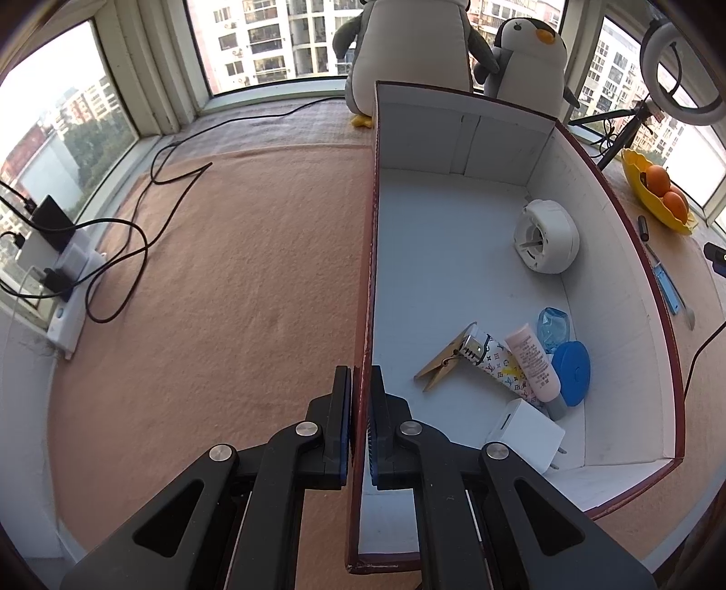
### Depth of the patterned lighter located at x=497, y=363 from the viewer (millimeters)? Number only.
163

### Which of the box located at x=458, y=254 or the clothespin located at x=447, y=356 is the shorter distance from the camera?
clothespin

### camera to the blue disc located at x=573, y=373 distance pls
Answer in millimeters. Number only.
154

### Given point x=479, y=118 and the pink tube located at x=533, y=359, return the one closer to the camera.
pink tube located at x=533, y=359

### How far off is the white charger located at x=529, y=429 from whoever took this picture (millimeters)? Number only.
139

### Quick one: depth of point x=569, y=239 (millimeters)? Number only.
169

### From the viewpoint of this shot, is point x=504, y=430 under 310 mm away? Return a boolean.
True

